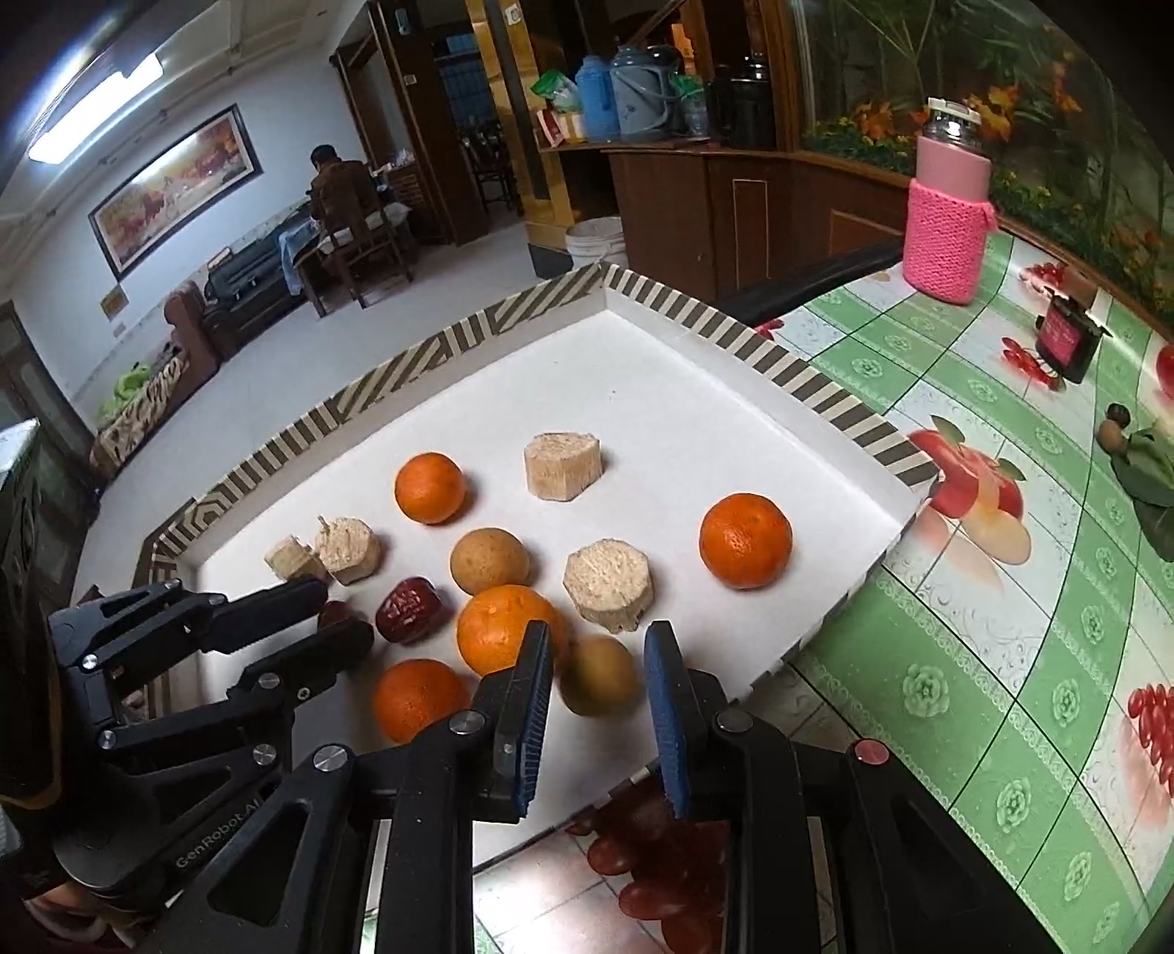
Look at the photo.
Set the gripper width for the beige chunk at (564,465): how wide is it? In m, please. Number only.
0.032
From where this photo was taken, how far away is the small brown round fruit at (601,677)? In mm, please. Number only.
121
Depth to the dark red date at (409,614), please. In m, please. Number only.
0.153
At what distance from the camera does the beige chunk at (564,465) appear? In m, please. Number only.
0.178
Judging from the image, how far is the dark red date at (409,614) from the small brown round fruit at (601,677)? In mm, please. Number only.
76
